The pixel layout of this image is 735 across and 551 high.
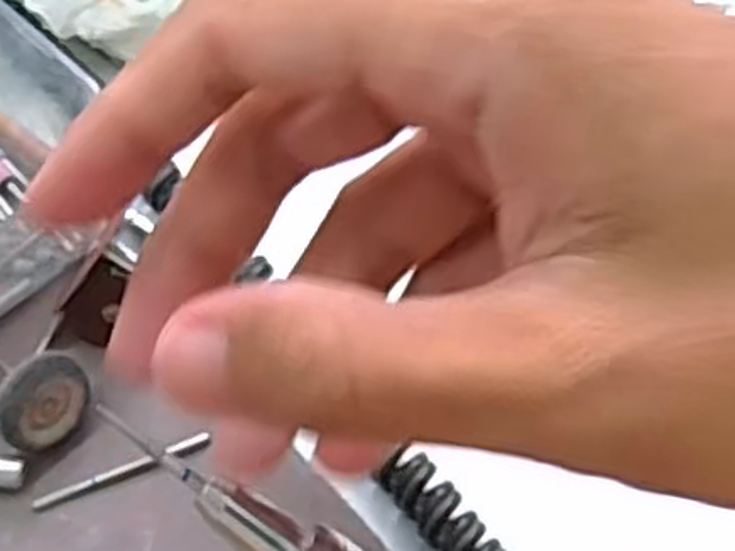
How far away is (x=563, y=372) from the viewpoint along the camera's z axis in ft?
0.419

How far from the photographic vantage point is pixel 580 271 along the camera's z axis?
132mm

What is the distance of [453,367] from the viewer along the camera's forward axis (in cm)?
13.2

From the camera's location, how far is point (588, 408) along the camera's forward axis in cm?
12.8

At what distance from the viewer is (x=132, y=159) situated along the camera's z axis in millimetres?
159

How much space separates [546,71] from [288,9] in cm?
3.7

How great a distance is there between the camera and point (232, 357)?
0.145 metres

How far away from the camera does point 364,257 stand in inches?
7.07

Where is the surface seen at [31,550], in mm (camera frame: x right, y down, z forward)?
(-79, 63, 246)

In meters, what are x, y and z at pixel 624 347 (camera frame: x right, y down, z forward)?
(0.028, 0.008, 0.127)

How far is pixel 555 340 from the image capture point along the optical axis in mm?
129

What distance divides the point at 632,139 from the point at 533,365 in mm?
29

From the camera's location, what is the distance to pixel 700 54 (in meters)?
0.128

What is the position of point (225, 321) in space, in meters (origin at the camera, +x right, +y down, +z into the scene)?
(-0.020, 0.006, 0.146)
